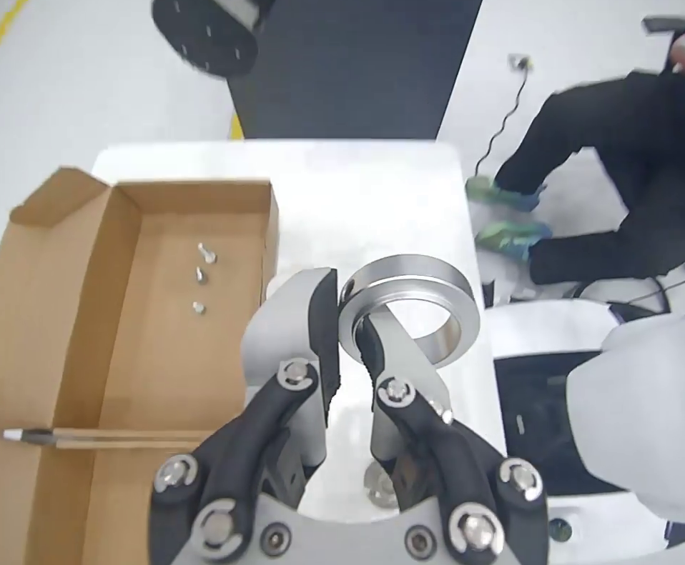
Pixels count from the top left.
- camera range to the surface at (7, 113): 155.6 centimeters.
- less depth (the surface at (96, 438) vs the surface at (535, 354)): The surface at (96, 438).
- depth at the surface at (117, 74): 166.7 centimeters.
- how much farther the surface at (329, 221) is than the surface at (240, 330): 6.8 centimeters.
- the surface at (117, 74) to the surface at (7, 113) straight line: 54.1 centimeters.
